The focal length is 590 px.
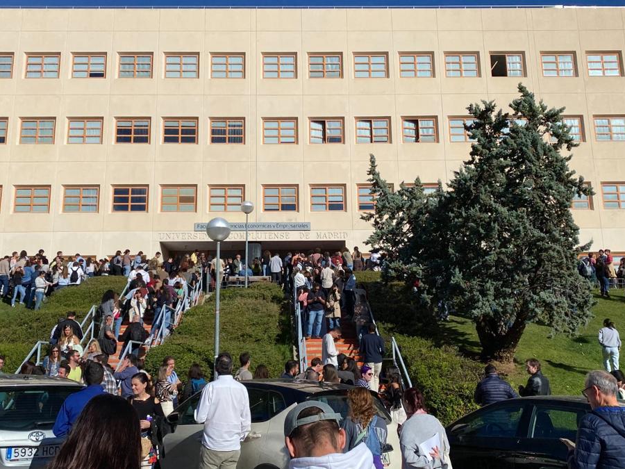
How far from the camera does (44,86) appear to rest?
108 feet

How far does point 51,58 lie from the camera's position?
3326cm

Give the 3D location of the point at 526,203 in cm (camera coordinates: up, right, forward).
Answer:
(85, 579, 1627)

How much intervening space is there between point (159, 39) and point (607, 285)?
26.4m

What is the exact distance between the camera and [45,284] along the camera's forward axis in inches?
872

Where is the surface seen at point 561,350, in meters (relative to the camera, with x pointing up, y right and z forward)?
(-3.52, 7.55, 18.22)

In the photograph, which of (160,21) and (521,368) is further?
(160,21)

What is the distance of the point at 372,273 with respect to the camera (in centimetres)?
2514

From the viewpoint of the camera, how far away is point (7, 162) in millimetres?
32013

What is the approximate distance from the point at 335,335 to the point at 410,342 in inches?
89.0

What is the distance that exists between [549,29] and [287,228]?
63.3ft

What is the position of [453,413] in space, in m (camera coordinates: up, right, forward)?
(-3.53, 2.78, 11.75)

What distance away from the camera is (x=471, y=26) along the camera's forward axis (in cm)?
3478

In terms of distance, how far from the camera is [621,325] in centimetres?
2088

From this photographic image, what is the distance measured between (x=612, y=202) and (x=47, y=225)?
31.0 meters

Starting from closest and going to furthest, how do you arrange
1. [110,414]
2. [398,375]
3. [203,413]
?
[110,414], [203,413], [398,375]

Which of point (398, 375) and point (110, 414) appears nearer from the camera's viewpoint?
point (110, 414)

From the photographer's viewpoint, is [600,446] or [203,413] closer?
[600,446]

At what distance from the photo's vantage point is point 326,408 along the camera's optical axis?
14.3ft

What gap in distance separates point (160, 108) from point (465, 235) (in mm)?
21816

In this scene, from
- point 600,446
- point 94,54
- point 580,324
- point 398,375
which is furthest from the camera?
point 94,54

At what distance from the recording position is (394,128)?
109 feet

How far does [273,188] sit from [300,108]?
4.87m
